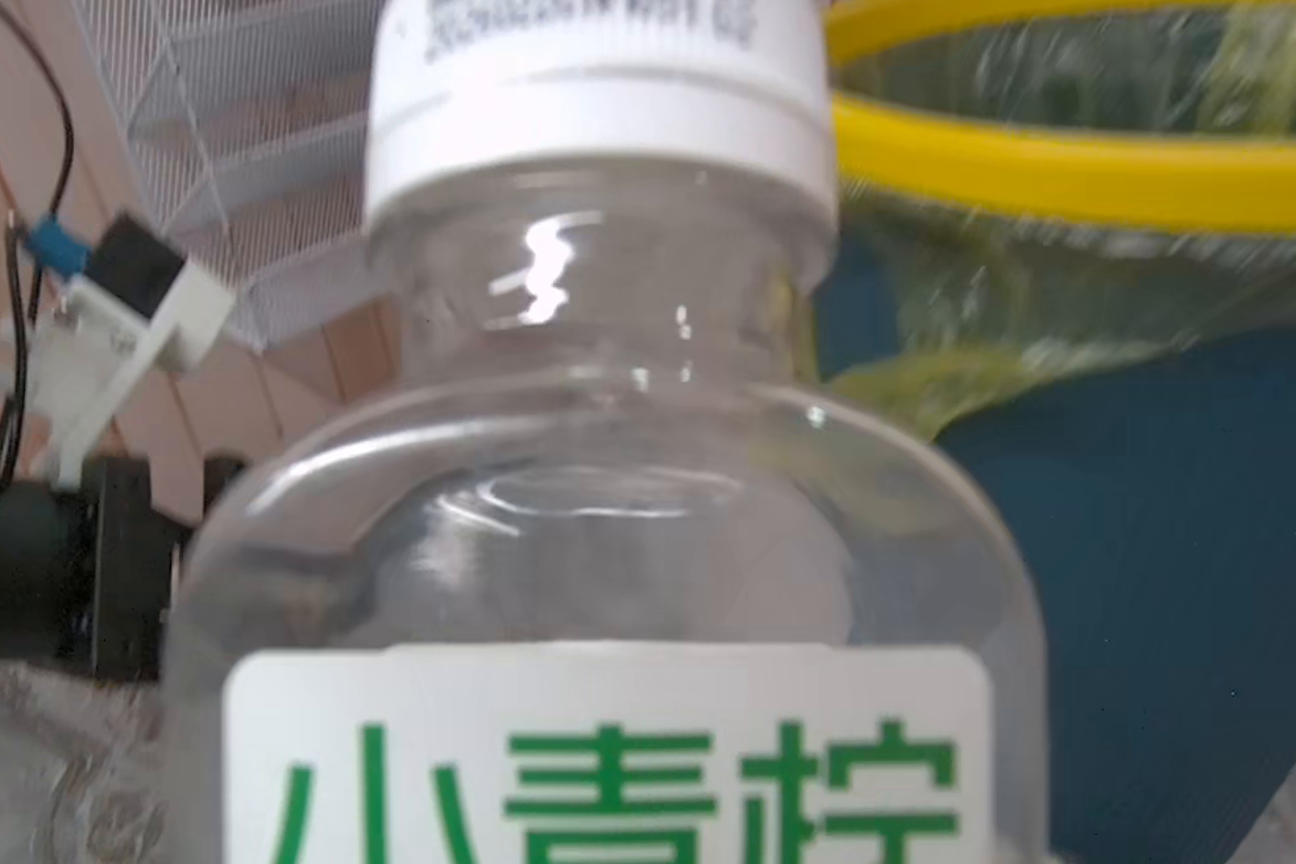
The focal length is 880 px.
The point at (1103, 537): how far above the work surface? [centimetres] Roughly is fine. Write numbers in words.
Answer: Twenty centimetres
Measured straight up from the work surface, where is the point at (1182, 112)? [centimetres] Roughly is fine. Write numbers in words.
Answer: Twenty-five centimetres
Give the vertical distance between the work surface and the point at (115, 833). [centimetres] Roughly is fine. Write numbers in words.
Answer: Zero centimetres
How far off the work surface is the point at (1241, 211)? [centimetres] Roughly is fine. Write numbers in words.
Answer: Twenty-nine centimetres
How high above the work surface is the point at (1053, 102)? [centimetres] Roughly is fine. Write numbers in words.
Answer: Twenty-six centimetres
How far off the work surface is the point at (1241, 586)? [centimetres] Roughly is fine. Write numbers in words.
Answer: Eighteen centimetres
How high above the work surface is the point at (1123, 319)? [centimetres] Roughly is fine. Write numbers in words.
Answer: Twenty-seven centimetres
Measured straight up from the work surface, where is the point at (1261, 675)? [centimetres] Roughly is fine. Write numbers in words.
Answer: Fourteen centimetres
